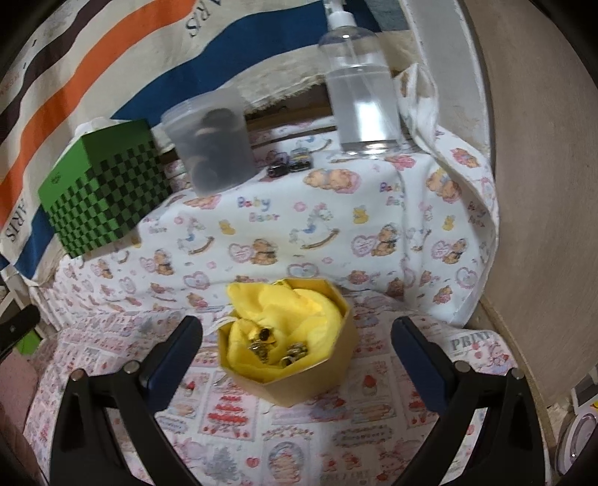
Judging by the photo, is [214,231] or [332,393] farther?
[214,231]

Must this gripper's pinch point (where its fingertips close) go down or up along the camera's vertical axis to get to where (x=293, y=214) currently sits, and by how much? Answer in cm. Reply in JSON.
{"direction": "up", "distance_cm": 7.2}

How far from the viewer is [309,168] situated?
0.210m

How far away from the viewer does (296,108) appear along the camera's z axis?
0.315m

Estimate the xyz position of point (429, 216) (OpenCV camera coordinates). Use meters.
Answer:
(0.134, -0.037, 0.203)

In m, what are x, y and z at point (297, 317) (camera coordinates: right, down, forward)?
(0.000, 0.064, 0.216)

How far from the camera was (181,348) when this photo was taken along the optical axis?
0.261 ft

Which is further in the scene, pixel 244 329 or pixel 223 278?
pixel 223 278

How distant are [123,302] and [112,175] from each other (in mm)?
224

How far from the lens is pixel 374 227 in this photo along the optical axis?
21.9cm

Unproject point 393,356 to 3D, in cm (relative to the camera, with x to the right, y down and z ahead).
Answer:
(8.9, 9.6, 18.3)

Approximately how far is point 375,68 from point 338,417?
31.7cm

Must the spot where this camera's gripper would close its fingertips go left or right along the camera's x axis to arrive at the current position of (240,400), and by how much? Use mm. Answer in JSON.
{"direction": "left", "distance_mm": 53}

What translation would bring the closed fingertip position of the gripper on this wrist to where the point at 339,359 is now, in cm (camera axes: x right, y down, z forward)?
(3.0, 4.3, 2.6)

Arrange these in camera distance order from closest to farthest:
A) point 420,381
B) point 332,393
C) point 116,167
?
point 420,381 → point 332,393 → point 116,167

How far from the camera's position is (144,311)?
0.308m

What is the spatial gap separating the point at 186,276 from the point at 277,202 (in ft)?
0.499

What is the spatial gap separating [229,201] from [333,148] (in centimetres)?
15.1

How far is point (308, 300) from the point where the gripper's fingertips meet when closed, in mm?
96

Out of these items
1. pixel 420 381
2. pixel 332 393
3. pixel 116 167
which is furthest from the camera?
pixel 116 167

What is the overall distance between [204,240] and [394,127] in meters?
0.238

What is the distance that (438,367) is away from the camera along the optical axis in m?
0.062

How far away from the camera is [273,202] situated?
20.4 centimetres

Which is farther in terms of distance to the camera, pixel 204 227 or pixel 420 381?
pixel 204 227

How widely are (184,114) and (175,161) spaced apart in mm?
139

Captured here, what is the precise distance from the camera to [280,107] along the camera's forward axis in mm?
326

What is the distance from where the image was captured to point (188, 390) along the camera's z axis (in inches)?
7.28
